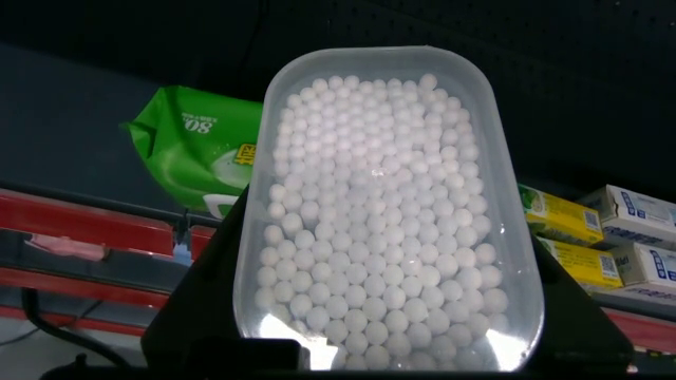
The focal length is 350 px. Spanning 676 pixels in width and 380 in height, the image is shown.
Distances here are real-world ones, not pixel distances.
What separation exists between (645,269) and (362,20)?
400 mm

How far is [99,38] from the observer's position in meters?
0.36

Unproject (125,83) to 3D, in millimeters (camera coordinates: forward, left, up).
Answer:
(344, 208, 106)

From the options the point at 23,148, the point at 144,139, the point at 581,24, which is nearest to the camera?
the point at 144,139

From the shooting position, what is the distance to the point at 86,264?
0.64 meters

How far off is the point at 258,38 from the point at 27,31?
0.22m

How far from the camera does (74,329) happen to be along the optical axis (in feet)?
3.37

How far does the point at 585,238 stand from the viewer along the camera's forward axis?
338mm

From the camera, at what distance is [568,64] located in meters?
0.46

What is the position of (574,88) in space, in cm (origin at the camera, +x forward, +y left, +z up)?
(47.5, -33.1, 14.2)

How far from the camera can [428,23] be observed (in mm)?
435

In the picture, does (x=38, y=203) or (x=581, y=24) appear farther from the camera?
(x=581, y=24)

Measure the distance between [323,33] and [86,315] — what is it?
3.489 ft

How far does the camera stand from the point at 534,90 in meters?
0.47

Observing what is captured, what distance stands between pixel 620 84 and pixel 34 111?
0.69 meters

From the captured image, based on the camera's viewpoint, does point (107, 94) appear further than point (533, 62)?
No

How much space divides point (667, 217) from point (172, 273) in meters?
0.74

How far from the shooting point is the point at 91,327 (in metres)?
1.03

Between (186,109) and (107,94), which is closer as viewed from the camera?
(186,109)

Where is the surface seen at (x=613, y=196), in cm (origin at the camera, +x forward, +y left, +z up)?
(36.0, -29.2, -0.7)

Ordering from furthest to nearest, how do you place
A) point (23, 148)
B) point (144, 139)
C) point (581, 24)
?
1. point (581, 24)
2. point (23, 148)
3. point (144, 139)

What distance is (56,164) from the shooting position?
297 mm

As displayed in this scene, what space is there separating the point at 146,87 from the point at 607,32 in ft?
1.80
